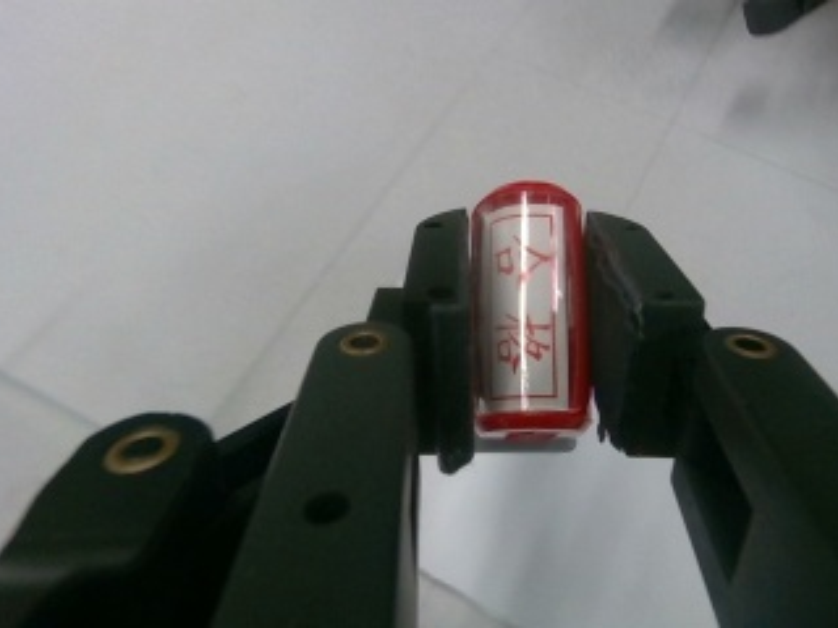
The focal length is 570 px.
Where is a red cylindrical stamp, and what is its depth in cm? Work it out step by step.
Pixel: (527, 218)
Endpoints: (525, 181), (534, 437)
Apparent size = √((534 − 525)² + (437 − 181)²) = 256 px
Physical size ≈ 4.9 cm
Depth = focal length × physical size / apparent size = 570 × 4.9 / 256 = 10.9 cm
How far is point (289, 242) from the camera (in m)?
0.22
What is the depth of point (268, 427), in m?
0.08
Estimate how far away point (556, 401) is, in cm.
10.1
